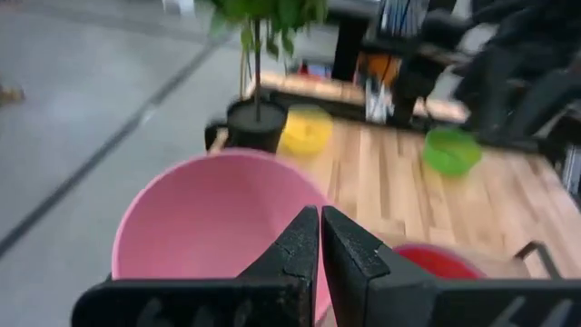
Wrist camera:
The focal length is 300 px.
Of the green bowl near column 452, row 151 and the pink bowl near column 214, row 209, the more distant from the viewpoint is the green bowl.
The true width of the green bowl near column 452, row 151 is 11.5 cm.
